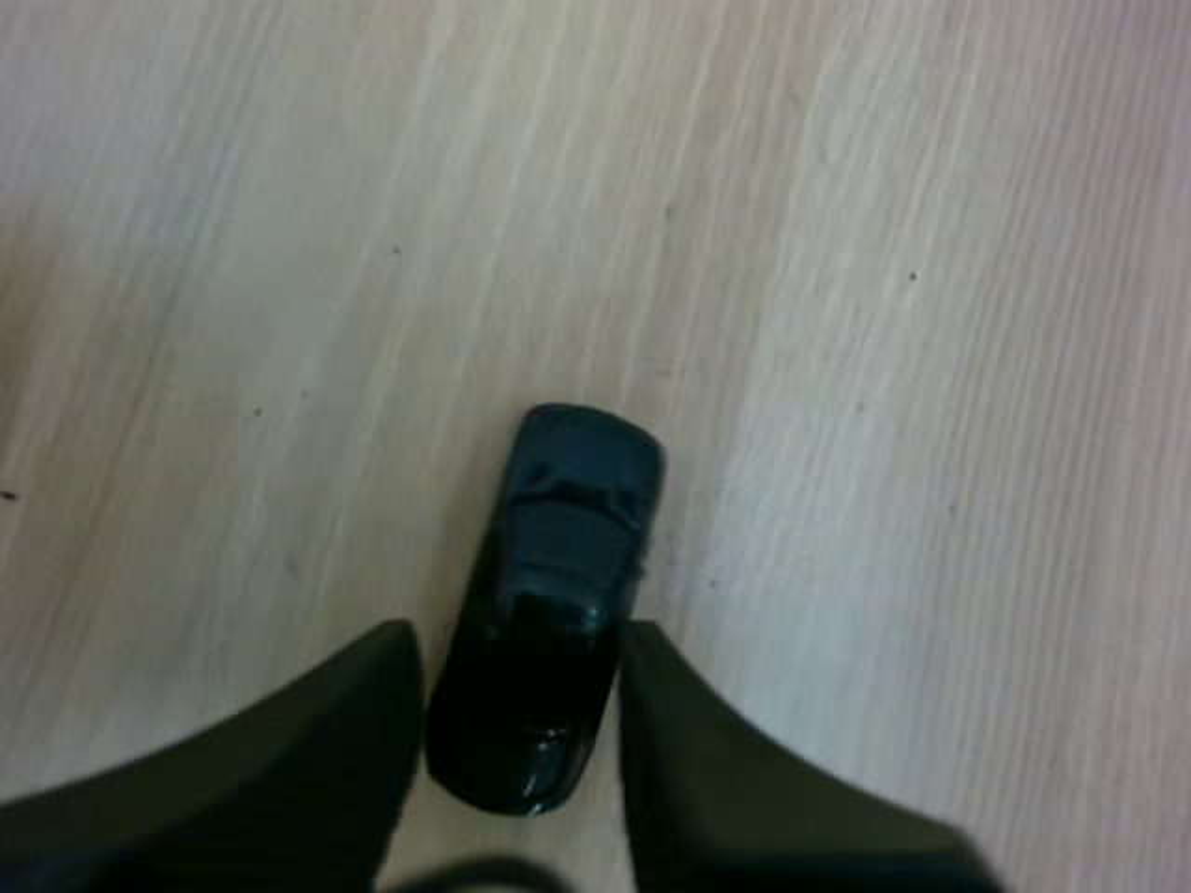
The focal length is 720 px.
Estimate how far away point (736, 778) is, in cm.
6.6
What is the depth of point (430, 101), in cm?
13.9
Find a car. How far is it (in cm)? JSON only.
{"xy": [561, 553], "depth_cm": 11.5}
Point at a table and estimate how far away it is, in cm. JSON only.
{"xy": [892, 279], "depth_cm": 14.7}
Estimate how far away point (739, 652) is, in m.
0.137
